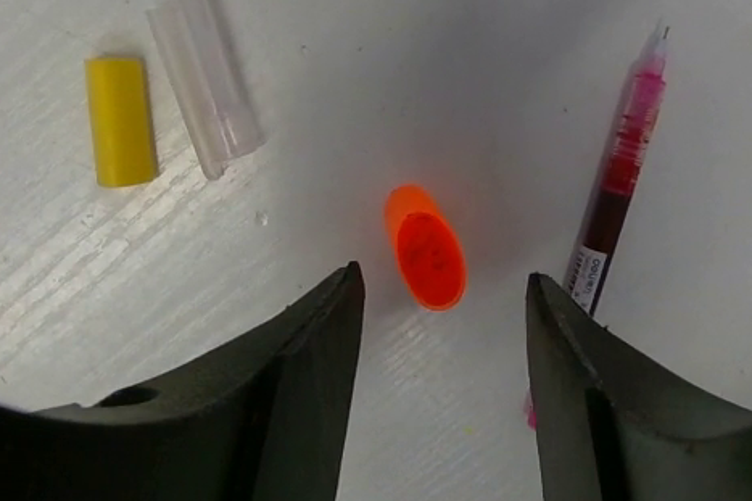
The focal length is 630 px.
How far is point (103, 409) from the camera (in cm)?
6.7
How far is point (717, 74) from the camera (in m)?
0.185
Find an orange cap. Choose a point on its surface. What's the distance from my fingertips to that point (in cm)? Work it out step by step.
Where the fingertips would meet: at (444, 285), depth: about 14.9 cm
Orange cap: at (427, 247), depth: about 15.1 cm
Forward = object depth - fingertip depth = 15.1 - 14.9 = 0.2 cm
Right of the fingertips: about -0.4 cm
Down from the fingertips: about -0.9 cm
Total distance = sqrt(forward^2 + right^2 + down^2) = sqrt(0.2^2 + (-0.4)^2 + (-0.9)^2) = 1.0 cm
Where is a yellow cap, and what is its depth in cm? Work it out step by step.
Pixel: (119, 100)
Opposite edges: (112, 58), (128, 184)
Size in the image = sqrt((128 - 112)^2 + (184 - 58)^2) = 127 px
Real size: about 3.0 cm
Distance = focal length * real size / size in the image = 630 * 3.0 / 127 = 14.9 cm
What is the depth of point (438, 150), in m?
0.174
